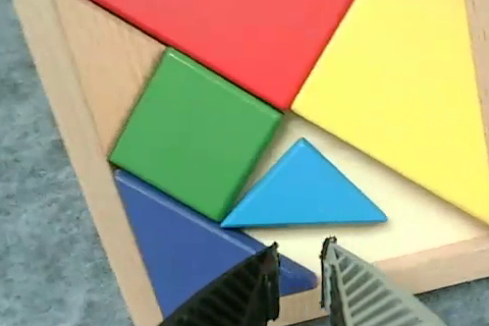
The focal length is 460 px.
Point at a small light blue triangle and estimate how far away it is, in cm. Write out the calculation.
Position in the image: (303, 194)
Endpoints: (301, 138), (304, 225)
Apparent size = sqrt((304 - 301)**2 + (225 - 138)**2) = 87 px
Physical size ~ 2.5 cm
Distance from the camera = focal length * physical size / apparent size = 460 * 2.5 / 87 = 13.2 cm
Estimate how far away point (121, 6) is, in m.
0.118
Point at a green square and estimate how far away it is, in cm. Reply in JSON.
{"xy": [195, 136], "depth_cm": 12.5}
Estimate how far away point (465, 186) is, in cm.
12.7
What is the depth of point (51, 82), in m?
0.123
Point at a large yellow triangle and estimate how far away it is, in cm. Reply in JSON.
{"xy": [406, 90], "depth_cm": 12.1}
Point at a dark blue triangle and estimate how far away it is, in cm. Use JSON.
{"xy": [186, 249], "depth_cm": 13.4}
